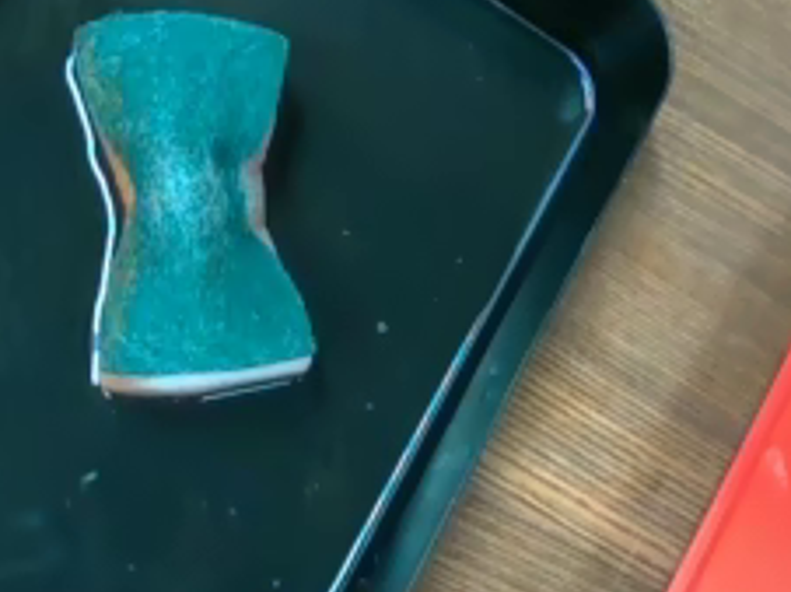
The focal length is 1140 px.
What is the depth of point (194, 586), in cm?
30.1
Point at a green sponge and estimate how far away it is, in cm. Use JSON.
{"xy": [197, 204], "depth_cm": 28.0}
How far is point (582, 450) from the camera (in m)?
0.34
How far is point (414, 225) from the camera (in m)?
0.33
